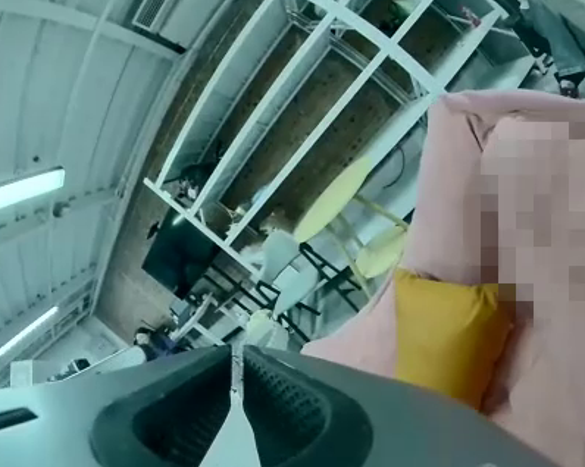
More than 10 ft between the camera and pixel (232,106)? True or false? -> false
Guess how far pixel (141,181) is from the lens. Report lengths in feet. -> Roughly 8.0 ft.
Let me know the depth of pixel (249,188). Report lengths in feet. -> Pixel (249,188) sits about 7.5 ft away.
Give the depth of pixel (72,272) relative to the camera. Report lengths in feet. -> Roughly 8.8 ft from the viewpoint.
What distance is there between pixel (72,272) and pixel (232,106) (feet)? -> Looks like 12.5 ft.
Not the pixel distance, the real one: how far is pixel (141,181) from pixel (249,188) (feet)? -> ~4.9 ft
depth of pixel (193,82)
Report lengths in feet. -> 6.4 ft.
